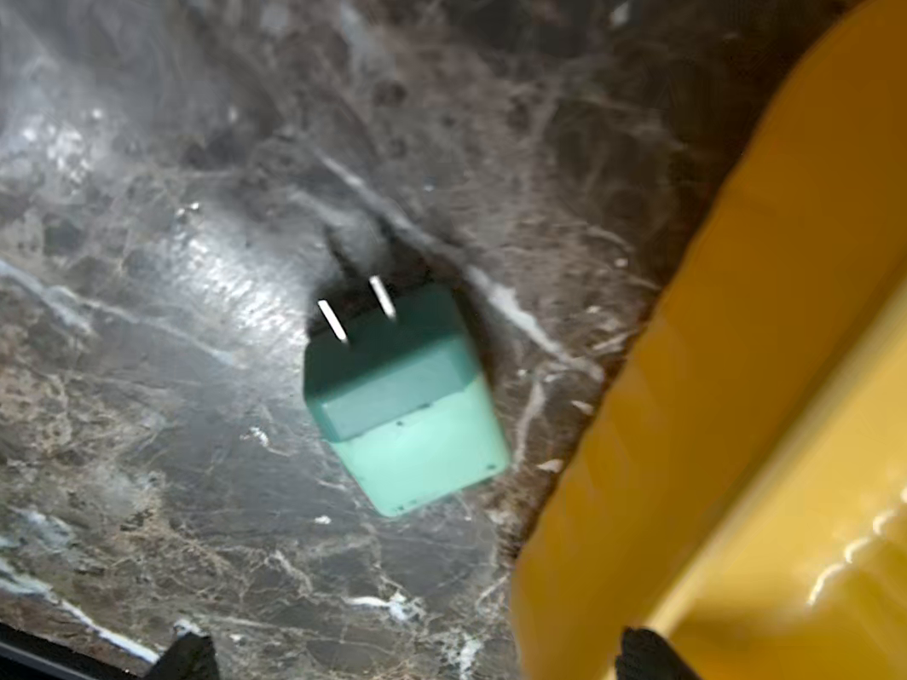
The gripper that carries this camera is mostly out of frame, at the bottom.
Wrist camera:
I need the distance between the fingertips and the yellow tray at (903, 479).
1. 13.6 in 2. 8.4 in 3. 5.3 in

2

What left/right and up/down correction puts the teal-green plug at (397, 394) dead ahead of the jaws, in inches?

Left: 0.1 in; up: 0.6 in.

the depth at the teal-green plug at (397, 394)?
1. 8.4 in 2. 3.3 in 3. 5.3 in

3

